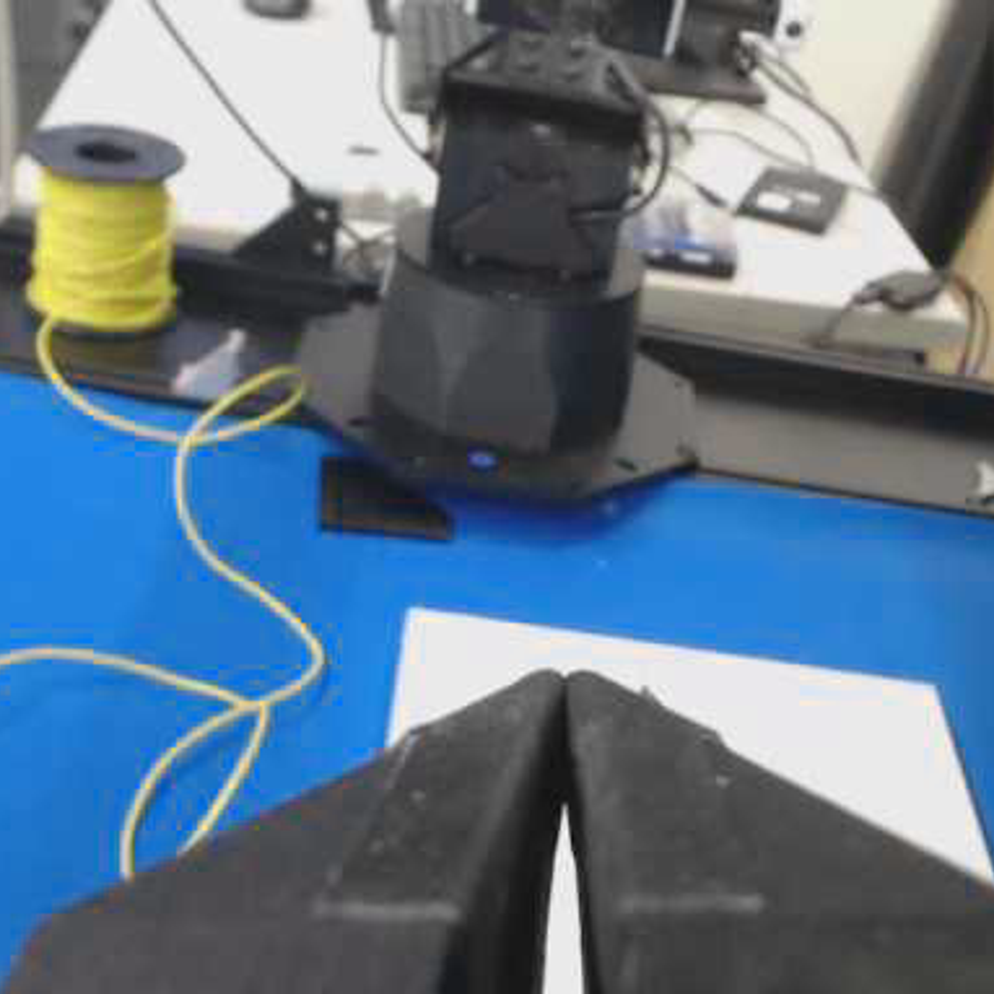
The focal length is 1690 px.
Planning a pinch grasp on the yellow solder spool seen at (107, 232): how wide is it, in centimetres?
~6.4 centimetres
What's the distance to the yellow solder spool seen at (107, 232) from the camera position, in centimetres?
~78.8 centimetres
